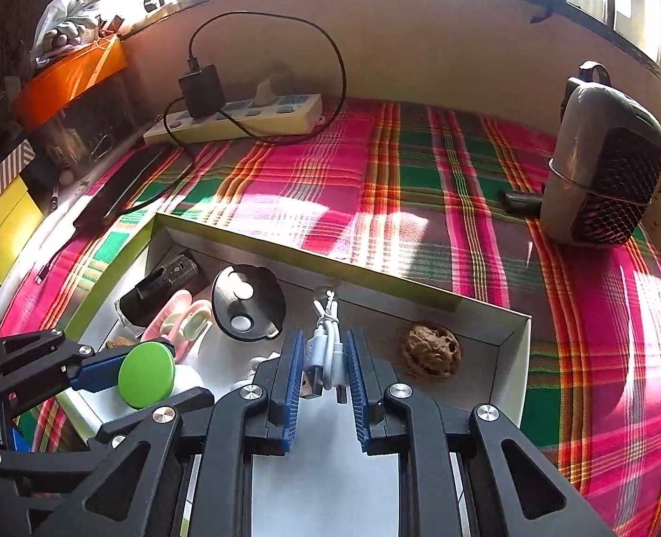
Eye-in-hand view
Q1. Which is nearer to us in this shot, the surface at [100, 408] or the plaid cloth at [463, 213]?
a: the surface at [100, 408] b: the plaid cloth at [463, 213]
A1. a

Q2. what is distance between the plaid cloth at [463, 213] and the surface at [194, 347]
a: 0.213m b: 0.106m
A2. a

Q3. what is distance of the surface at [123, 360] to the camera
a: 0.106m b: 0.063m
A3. a

